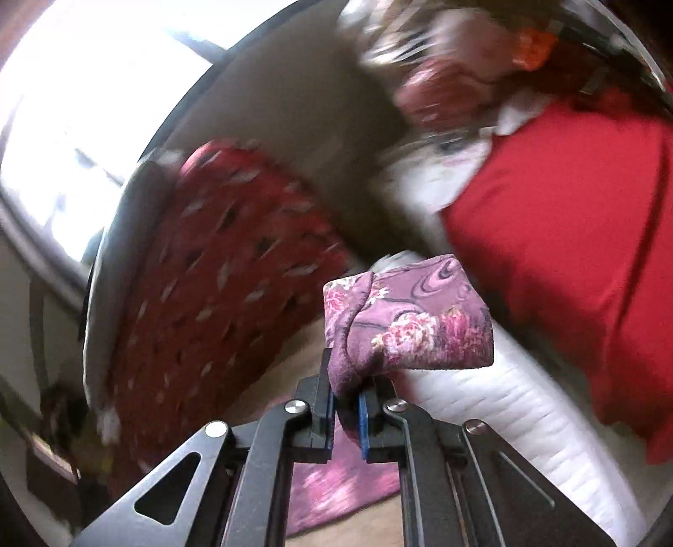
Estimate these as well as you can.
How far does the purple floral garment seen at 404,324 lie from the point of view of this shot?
0.097 m.

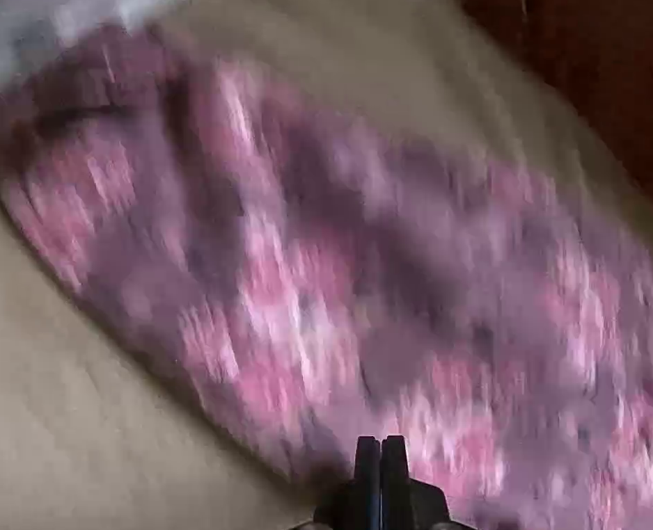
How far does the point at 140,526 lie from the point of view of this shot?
0.117 m.

